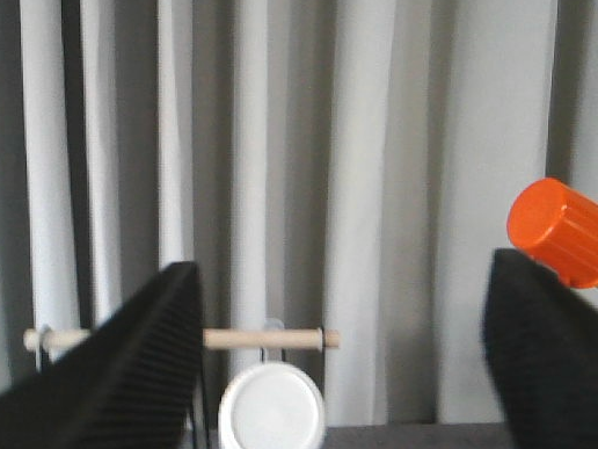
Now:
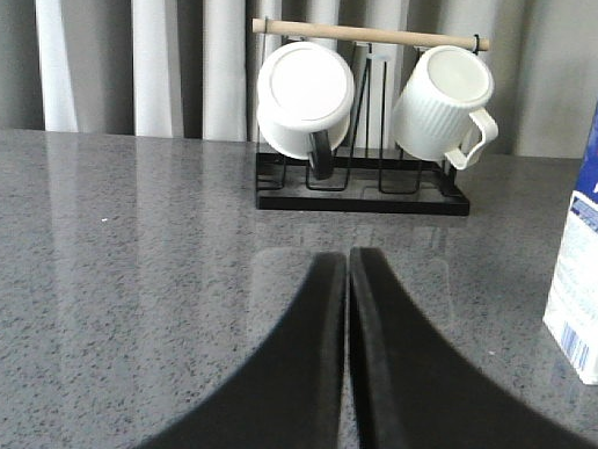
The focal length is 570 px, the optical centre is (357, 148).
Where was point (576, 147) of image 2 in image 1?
hidden
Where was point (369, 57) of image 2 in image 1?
hidden
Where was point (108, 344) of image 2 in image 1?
out of view
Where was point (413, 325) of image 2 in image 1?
on the gripper
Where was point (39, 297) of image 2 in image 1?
out of view
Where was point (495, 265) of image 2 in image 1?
out of view
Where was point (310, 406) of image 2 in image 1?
on the gripper
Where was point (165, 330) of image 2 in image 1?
out of view
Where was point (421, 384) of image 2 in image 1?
on the gripper
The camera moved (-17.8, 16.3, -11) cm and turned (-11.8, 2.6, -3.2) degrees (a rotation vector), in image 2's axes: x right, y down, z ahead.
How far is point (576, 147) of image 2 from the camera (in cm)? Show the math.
Same point in image 1: hidden, so can't triangulate
Estimated depth ≈ 81.2 cm
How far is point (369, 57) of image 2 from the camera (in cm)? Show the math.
Same point in image 1: hidden, so can't triangulate
Estimated depth ≈ 54.2 cm
